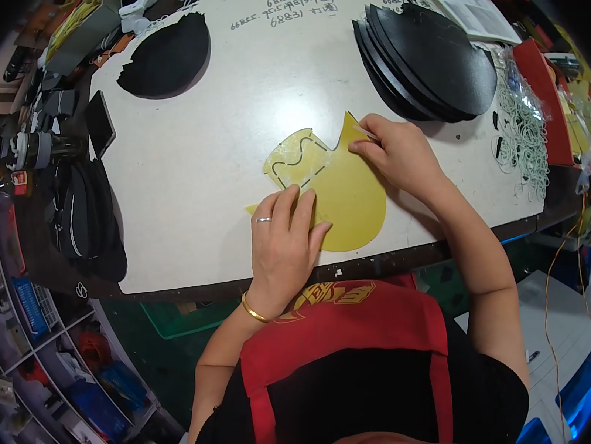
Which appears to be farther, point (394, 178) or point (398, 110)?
point (398, 110)

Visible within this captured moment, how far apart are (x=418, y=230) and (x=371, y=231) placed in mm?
74

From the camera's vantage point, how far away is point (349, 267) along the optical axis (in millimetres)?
328

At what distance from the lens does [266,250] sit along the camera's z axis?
0.264 meters

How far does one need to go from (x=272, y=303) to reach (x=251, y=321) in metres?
0.045

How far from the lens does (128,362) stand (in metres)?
1.237

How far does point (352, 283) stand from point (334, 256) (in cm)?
5.7

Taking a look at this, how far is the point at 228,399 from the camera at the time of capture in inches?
7.60

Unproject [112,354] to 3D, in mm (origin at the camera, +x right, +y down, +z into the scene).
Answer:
(-1530, 1079, 1173)

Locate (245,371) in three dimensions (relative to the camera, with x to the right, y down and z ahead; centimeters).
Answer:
(-5.1, 15.4, 19.2)

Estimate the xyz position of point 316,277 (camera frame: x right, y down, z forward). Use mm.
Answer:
(33, 83, 335)

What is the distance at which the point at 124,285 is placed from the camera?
0.376 m

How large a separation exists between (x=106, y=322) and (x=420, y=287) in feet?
6.904

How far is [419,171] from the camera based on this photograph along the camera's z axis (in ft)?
0.711

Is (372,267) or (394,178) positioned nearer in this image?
(394,178)

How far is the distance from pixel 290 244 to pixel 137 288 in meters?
0.358

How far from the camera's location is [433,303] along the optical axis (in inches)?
7.55

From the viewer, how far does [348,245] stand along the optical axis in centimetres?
31.5

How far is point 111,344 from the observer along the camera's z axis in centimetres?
118.5

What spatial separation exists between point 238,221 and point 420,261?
288 millimetres
